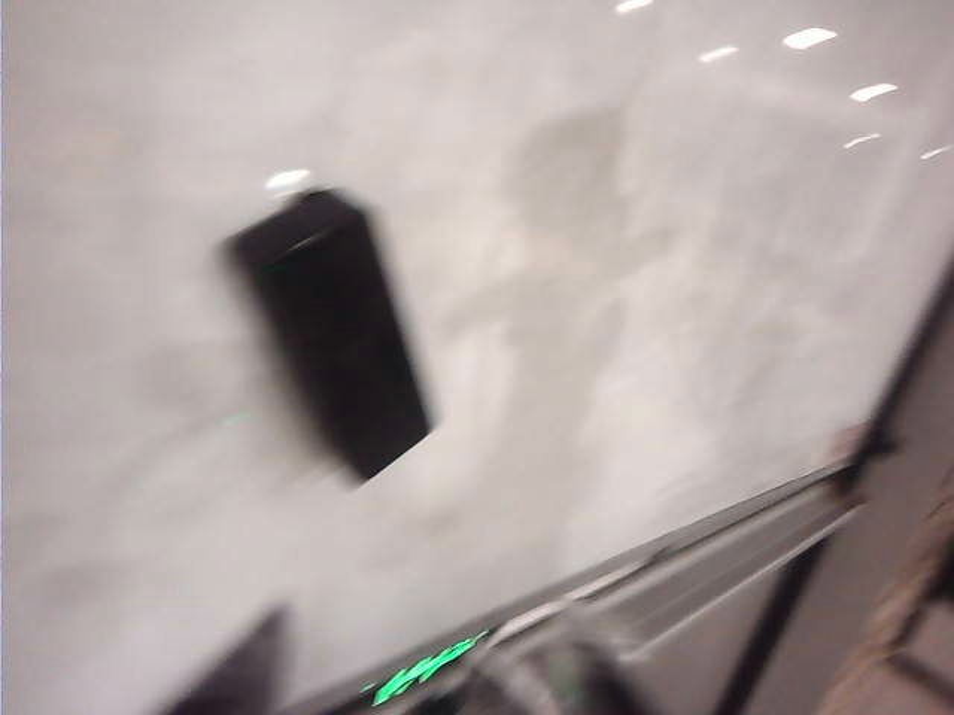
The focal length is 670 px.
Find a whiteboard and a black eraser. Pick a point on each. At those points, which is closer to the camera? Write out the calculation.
Whiteboard: at (641, 298), depth ≈ 44.3 cm
Black eraser: at (331, 331), depth ≈ 25.4 cm
Comparison: 25.4 < 44.3
Answer: black eraser
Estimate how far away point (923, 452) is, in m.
0.951
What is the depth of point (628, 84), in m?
0.344
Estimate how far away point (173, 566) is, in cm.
29.6
